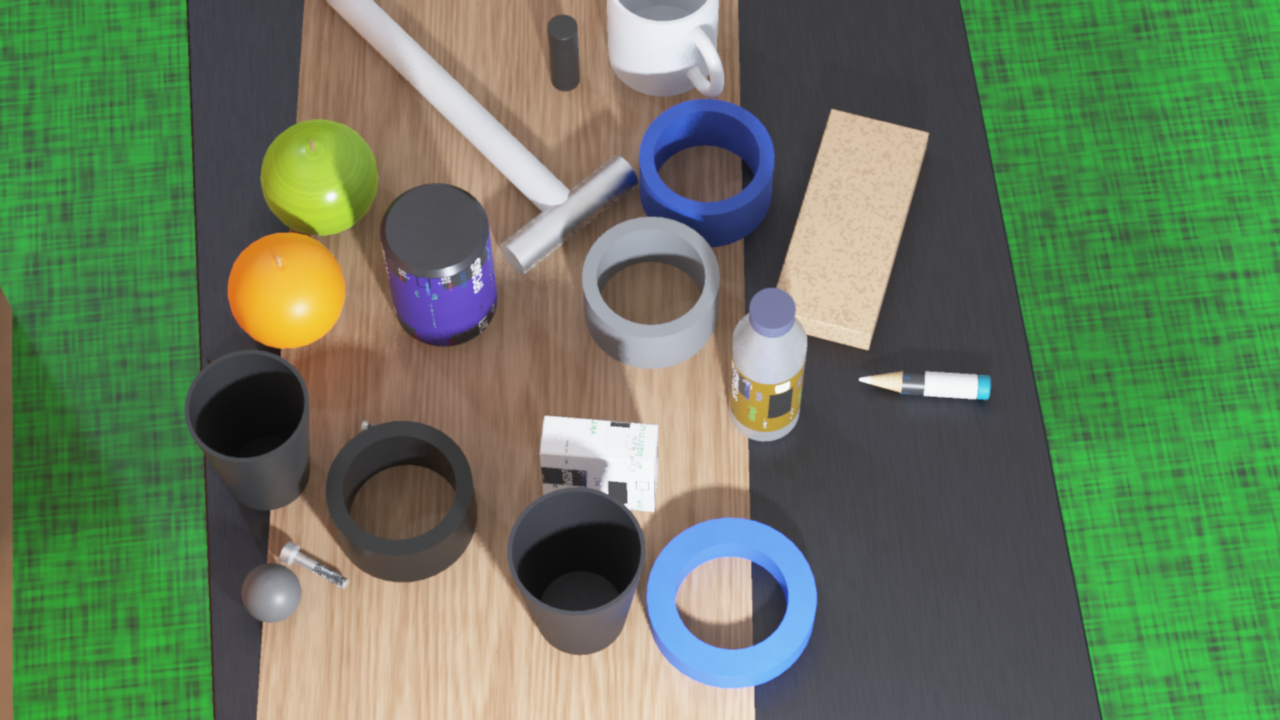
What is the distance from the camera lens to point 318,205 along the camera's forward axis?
1.819m

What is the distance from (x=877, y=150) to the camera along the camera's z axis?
1.880 metres

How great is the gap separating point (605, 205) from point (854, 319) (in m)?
0.200

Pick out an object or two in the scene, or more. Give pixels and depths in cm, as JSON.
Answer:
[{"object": "mug", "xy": [665, 45], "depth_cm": 186.7}, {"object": "cup", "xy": [577, 566], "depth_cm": 174.9}]

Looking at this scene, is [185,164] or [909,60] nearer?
[909,60]

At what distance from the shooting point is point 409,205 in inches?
69.33

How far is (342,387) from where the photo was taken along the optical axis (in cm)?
182.2

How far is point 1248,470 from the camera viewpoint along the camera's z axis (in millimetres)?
2466

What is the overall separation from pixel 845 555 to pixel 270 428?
0.406m

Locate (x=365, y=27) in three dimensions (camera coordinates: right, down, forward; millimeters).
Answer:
(-205, -248, 1932)

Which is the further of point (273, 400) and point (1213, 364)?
point (1213, 364)

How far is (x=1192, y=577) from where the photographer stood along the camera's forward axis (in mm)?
2418

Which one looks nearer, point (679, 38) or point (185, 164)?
point (679, 38)

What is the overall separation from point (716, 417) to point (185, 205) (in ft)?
3.158

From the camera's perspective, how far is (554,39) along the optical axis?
6.138ft

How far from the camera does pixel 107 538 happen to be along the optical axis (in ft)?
8.010

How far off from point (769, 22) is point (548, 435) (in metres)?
0.422

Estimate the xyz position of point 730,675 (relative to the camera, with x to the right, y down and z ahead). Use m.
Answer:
(0.059, 0.207, 1.700)
